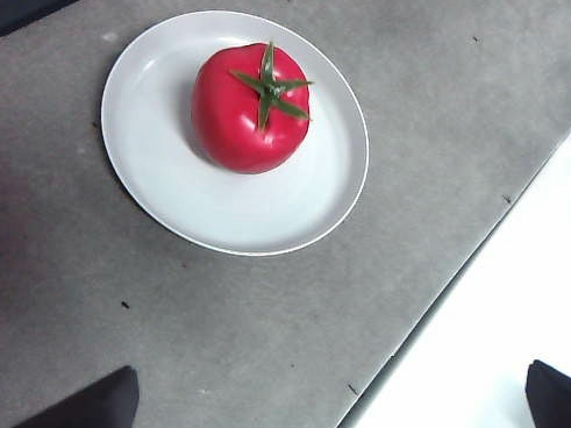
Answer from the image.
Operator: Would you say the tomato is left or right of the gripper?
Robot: Left, that's it.
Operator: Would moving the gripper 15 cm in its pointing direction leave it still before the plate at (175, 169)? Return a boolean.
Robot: True
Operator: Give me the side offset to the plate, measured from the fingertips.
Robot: Just about 10.9 cm left.
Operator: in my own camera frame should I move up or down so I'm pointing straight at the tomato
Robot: It has to go up to point at the tomato.
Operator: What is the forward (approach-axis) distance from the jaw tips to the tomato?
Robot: 22.6 cm or so.
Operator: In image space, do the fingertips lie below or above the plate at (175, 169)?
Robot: The fingertips appear below the plate at (175, 169) in the photo.
